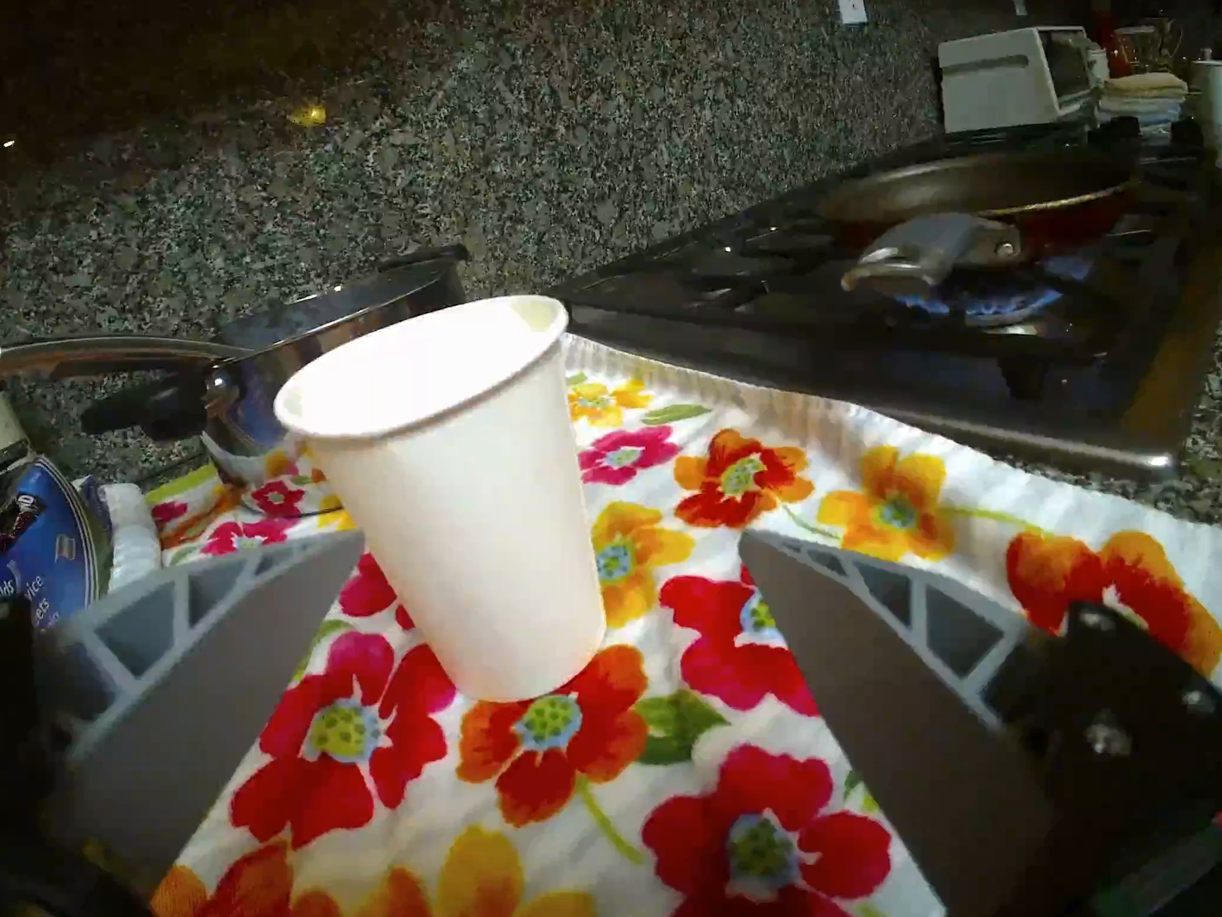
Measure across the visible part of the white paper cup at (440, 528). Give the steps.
Physical size: about 12.1 cm
Opposite edges: (415, 317), (461, 691)
Size in the image = sqrt((461 - 415)^2 + (691 - 317)^2) = 377 px
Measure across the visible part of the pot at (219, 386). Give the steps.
Physical size: about 7.7 cm
Opposite edges: (225, 326), (253, 459)
Size in the image = sqrt((253 - 225)^2 + (459 - 326)^2) = 136 px
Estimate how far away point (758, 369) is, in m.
0.313
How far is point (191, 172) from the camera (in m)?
0.475
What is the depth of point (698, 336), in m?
0.378
